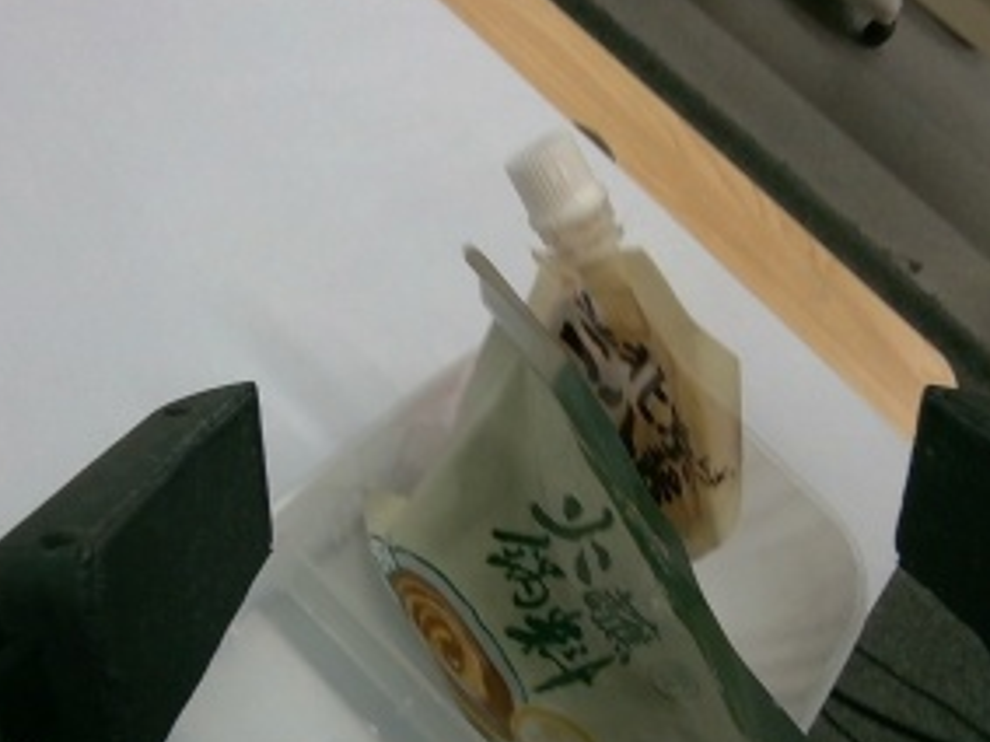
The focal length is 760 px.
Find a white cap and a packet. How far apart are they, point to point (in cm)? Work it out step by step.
White cap: at (561, 190), depth: about 16.6 cm
Packet: at (645, 393), depth: about 19.5 cm
Gap across the image: about 5.1 cm
Depth gap = 19.5 - 16.6 = 2.9 cm
Straight-line distance = sqrt(gap across the image^2 + depth gap^2) = sqrt(5.1^2 + 2.9^2) = 5.9 cm
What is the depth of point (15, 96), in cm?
31.7
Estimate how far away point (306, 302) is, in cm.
31.2
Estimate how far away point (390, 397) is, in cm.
30.4
